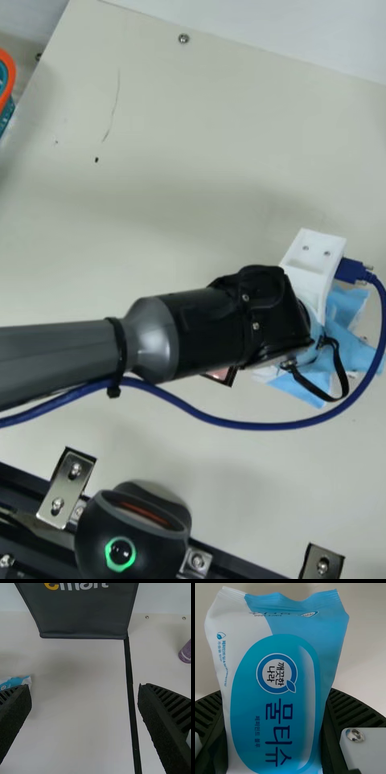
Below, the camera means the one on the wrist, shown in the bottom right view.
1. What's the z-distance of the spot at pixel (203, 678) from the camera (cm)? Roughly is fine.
~13 centimetres
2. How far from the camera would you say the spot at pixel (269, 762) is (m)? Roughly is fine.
~0.08 metres
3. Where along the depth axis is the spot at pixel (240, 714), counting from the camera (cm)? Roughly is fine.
~8 centimetres
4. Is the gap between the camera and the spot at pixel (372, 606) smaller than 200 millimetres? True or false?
true
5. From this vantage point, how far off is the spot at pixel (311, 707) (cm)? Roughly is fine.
~8 centimetres
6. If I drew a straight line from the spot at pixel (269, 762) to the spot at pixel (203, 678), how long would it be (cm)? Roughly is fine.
~9 centimetres
